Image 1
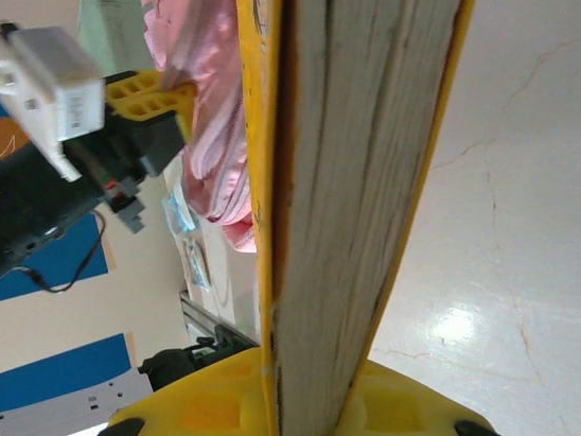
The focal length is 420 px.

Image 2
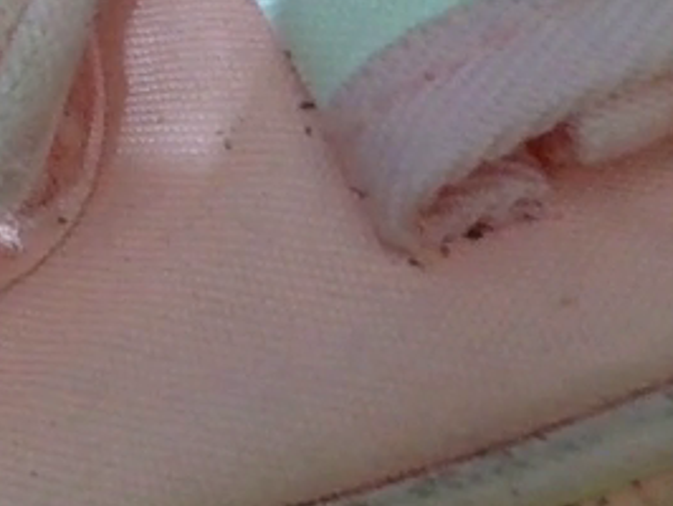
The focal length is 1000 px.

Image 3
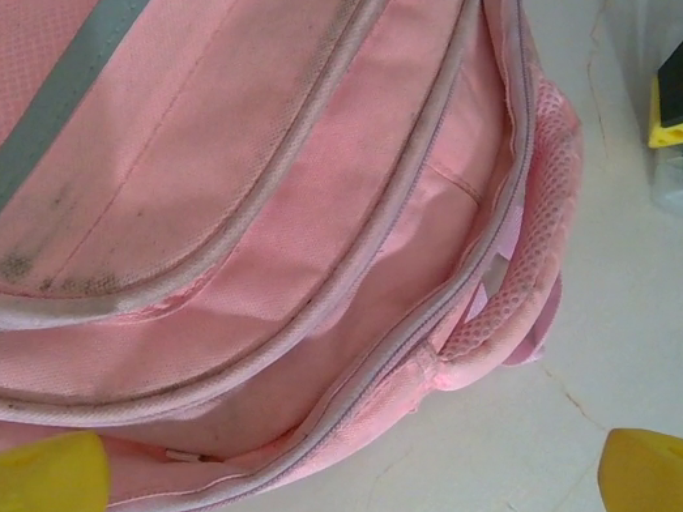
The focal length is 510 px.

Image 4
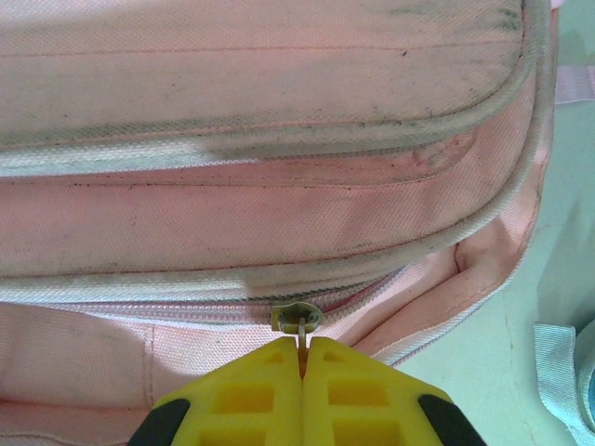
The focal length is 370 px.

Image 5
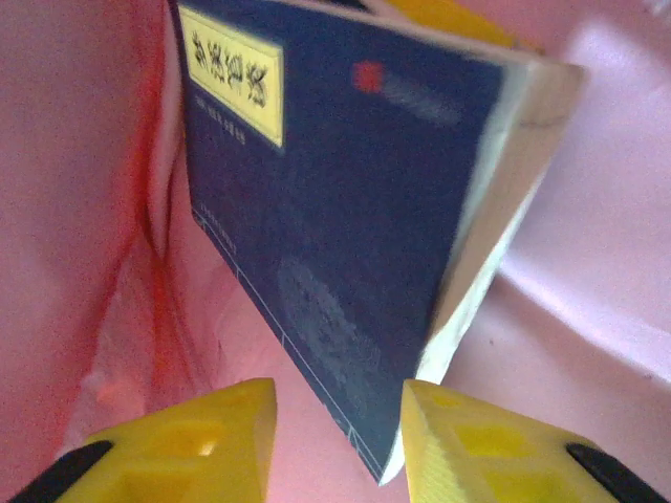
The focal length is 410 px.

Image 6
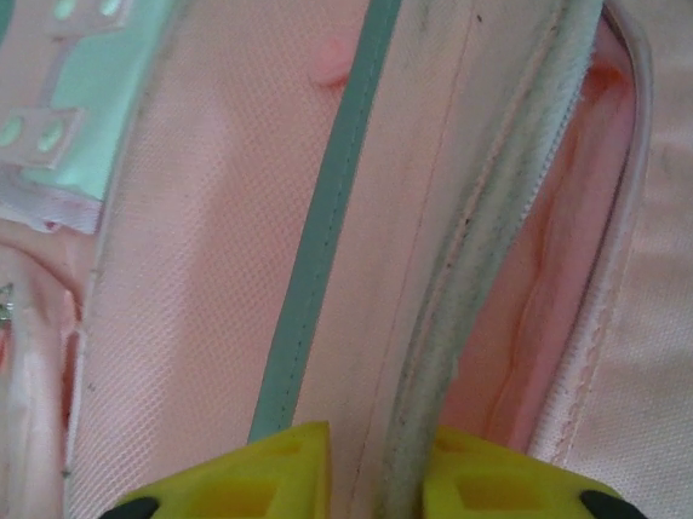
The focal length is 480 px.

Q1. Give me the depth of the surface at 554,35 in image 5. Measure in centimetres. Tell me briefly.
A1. Roughly 11.9 centimetres from the viewpoint.

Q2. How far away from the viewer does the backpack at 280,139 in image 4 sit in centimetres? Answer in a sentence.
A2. That's 9.1 centimetres.

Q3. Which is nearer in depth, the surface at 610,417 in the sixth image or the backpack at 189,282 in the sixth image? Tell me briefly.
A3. the surface at 610,417 in the sixth image

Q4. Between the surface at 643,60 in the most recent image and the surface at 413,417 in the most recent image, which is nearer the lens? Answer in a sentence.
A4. The surface at 413,417 in the most recent image sits closer.

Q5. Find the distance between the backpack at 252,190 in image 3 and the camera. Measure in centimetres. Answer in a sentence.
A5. Its depth is about 13.2 centimetres.

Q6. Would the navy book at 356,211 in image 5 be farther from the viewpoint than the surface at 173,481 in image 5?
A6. yep

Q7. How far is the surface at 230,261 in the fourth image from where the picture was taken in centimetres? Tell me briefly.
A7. Looks like 9.3 centimetres.

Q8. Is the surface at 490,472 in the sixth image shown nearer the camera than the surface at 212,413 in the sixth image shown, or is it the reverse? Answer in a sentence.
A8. That's the surface at 490,472 in the sixth image shown.

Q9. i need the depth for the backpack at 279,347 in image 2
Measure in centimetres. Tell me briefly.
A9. Close to 7.2 centimetres.

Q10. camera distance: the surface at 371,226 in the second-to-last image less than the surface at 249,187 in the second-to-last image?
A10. yep

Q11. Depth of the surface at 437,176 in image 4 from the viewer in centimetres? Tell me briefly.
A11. 11.4 centimetres or so.

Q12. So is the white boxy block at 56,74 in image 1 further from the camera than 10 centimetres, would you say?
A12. yep

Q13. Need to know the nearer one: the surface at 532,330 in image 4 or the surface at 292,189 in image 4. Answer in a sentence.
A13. That's the surface at 292,189 in image 4.

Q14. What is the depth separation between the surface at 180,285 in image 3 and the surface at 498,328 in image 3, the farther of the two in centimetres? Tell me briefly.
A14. Roughly 5.0 centimetres.

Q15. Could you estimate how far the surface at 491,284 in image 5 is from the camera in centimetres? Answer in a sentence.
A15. I'd say 14.4 centimetres.

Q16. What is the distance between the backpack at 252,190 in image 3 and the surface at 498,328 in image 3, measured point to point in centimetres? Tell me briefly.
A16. ~9.8 centimetres

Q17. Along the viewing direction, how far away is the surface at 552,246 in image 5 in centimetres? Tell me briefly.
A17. 12.6 centimetres.

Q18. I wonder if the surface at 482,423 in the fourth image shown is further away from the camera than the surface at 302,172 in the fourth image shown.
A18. yep

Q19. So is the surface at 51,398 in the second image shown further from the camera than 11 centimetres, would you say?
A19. nope

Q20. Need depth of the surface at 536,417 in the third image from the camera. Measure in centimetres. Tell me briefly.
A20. 24.0 centimetres.

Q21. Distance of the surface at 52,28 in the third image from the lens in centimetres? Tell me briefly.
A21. Estimated at 13.3 centimetres.

